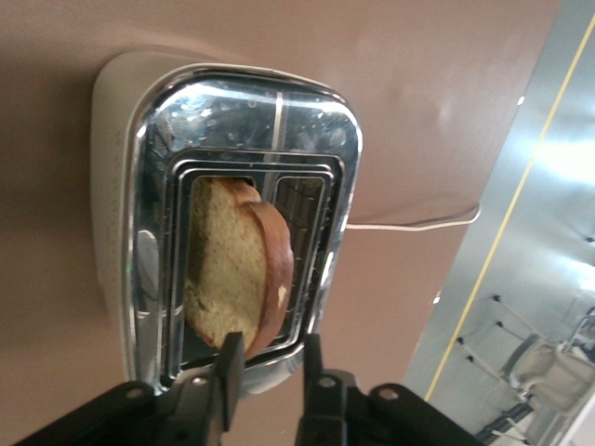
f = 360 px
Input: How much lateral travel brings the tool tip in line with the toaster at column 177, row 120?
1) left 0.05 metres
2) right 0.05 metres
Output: 1)
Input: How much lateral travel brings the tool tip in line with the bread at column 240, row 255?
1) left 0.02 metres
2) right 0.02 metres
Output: 1)
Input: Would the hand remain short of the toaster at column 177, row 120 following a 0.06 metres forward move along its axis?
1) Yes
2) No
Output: 2)
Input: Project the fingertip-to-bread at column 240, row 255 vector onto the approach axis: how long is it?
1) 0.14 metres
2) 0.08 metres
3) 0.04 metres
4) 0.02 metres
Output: 3)
